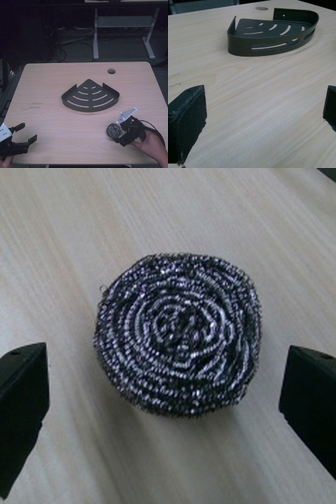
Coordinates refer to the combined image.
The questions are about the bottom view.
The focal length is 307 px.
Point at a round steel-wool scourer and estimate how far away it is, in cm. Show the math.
Position in the image: (177, 343)
Edges: (95, 335), (260, 335)
Span in the image = 260 - 95 = 165 px
Actual span ≈ 5.5 cm
Depth = focal length × actual span / span in the image = 307 × 5.5 / 165 = 10.2 cm
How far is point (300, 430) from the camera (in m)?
0.09
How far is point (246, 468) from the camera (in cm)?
12.2
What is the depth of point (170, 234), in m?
0.15
